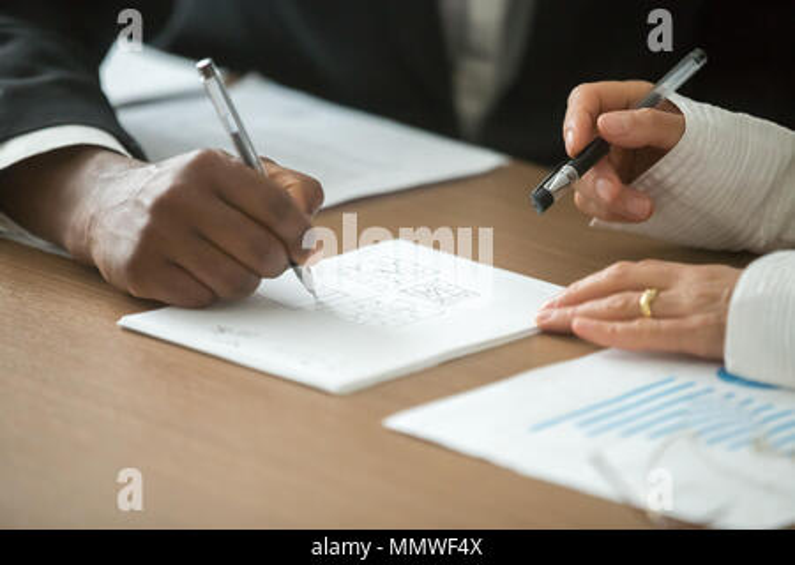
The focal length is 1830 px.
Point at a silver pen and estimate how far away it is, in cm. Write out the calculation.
Pixel: (241, 142)
Edges: (204, 59), (315, 297)
Apparent size = sqrt((315 - 204)^2 + (297 - 59)^2) = 263 px
True size: about 14.1 cm
Distance from the camera = focal length * true size / apparent size = 1830 * 14.1 / 263 = 98.1 cm
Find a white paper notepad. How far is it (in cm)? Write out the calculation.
Pixel: (359, 318)
Edges: (122, 325), (557, 290)
Apparent size = sqrt((557 - 122)^2 + (325 - 290)^2) = 436 px
True size: about 23.0 cm
Distance from the camera = focal length * true size / apparent size = 1830 * 23.0 / 436 = 96.5 cm
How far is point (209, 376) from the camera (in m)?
0.902
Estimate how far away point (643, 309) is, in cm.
93.2
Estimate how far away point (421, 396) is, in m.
0.883
